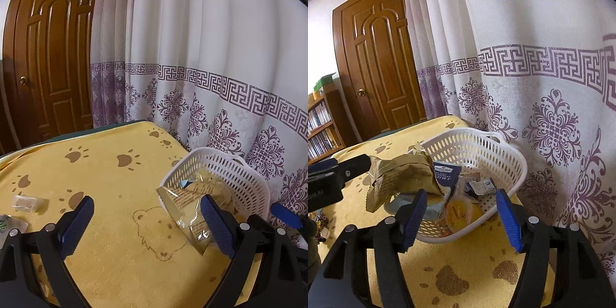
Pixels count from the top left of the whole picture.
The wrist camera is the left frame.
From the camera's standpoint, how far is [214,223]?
85mm

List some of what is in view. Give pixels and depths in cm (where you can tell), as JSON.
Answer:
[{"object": "blanket", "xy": [113, 189], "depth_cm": 26.5}, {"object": "wooden door", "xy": [49, 71], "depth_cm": 78.6}, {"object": "clear wrapped snack", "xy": [25, 202]}]

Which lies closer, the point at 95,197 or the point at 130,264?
the point at 130,264

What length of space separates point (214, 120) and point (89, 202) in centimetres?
31.5

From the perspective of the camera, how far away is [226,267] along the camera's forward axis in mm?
153

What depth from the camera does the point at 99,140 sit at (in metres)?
0.388

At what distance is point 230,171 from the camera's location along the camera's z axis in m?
0.252

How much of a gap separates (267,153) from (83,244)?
0.415 metres

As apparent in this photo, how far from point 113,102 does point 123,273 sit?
88.0 cm

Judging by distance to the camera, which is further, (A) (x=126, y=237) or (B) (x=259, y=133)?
(B) (x=259, y=133)

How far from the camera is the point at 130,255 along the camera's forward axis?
17.0 centimetres

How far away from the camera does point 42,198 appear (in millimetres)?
217

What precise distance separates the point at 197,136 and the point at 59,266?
1.449 ft

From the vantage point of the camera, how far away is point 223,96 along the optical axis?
10.48 inches

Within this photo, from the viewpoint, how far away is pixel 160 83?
435 millimetres

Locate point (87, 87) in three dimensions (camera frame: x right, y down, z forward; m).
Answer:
(-0.550, -0.561, 1.039)

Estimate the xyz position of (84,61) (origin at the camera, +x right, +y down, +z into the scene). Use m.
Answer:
(-0.548, -0.744, 0.903)
